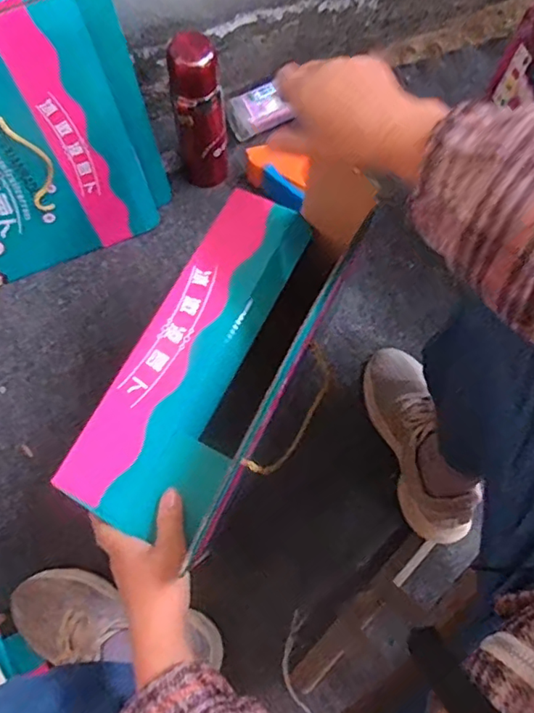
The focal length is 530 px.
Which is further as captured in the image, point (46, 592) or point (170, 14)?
point (170, 14)

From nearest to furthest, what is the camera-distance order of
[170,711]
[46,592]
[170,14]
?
1. [170,711]
2. [46,592]
3. [170,14]

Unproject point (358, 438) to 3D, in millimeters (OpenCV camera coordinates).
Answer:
(130, 118, 758)

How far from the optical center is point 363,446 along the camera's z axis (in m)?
0.759

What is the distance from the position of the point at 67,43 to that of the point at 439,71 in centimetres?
65.0

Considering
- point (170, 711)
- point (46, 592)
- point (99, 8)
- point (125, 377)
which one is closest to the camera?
point (170, 711)

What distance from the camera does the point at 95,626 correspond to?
1.865ft

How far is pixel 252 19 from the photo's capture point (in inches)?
29.77

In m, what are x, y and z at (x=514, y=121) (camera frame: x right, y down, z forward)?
(0.142, -0.135, 0.306)

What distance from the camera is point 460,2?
891 millimetres

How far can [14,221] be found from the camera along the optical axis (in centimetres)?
72.6

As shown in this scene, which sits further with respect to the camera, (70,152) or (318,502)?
(318,502)

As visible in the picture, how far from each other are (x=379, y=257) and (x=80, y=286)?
45.0 cm

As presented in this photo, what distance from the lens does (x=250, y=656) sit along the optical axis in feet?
2.143

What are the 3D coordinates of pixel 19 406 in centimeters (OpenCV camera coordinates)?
(-34.5, 7.0, 74.1)

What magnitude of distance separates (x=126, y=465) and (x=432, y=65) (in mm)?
870

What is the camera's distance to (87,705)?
1.459 feet

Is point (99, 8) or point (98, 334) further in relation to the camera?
point (98, 334)

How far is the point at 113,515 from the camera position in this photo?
1.460 ft

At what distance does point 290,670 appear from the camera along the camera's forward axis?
0.650m

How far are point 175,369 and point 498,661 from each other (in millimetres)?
323

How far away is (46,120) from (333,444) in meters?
0.557

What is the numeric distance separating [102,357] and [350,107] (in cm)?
52.2
